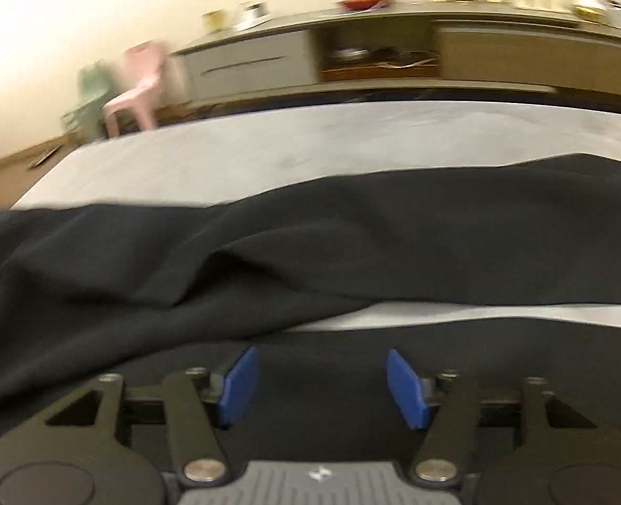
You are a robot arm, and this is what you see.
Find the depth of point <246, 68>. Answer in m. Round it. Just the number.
1.6
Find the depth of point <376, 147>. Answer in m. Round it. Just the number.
0.4
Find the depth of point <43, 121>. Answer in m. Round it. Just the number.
2.6
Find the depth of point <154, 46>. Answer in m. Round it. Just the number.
2.0
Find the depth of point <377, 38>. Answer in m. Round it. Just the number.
1.6
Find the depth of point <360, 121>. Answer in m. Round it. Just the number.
0.5
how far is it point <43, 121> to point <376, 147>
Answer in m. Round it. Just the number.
3.3
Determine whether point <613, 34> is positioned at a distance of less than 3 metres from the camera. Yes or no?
yes
